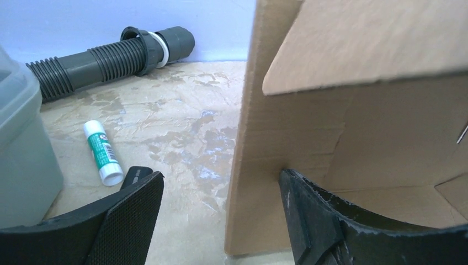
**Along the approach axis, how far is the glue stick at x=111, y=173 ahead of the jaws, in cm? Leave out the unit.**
4.0

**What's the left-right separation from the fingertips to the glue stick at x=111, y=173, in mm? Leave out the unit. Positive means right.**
-111

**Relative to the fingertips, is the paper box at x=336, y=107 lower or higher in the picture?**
higher

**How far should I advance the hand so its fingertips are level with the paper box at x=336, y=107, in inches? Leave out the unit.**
0.6

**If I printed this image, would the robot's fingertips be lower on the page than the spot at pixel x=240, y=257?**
no

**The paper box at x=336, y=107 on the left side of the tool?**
no

